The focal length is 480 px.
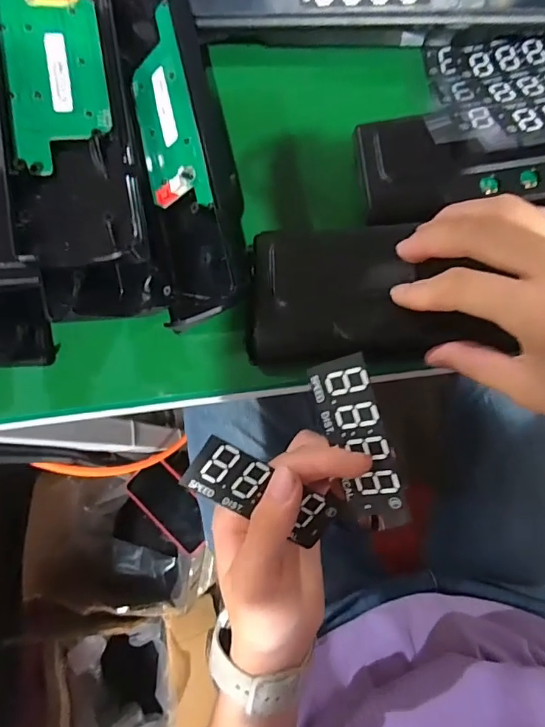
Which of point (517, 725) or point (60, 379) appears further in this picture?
point (60, 379)

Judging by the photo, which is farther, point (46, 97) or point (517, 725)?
point (46, 97)

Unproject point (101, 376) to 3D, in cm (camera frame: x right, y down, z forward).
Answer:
(-10.7, 0.9, 30.9)

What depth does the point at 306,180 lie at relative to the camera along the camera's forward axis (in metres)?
0.313

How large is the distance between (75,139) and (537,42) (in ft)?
0.947

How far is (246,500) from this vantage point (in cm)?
23.4

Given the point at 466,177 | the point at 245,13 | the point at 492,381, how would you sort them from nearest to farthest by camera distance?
the point at 492,381 < the point at 466,177 < the point at 245,13

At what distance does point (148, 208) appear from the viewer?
30.3 cm

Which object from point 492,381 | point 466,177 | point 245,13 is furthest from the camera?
point 245,13

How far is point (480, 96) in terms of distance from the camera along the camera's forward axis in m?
0.289

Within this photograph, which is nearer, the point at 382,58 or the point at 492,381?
the point at 492,381

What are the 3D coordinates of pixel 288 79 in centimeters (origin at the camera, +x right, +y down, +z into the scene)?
(1.2, -19.0, 33.5)

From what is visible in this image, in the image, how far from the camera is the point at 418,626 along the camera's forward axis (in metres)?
0.363

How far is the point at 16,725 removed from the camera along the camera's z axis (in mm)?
888

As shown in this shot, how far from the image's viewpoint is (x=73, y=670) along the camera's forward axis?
93.9cm

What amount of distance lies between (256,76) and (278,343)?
0.193 metres

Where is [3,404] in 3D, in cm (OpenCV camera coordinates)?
(-16.9, 2.7, 31.1)

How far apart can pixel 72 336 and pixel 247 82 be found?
0.205 meters

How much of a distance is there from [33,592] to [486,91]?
0.939 metres

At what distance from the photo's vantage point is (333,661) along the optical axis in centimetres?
36.8

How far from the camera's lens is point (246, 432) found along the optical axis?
0.478m

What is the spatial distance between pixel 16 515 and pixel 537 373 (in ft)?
3.316

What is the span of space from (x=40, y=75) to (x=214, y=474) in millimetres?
249
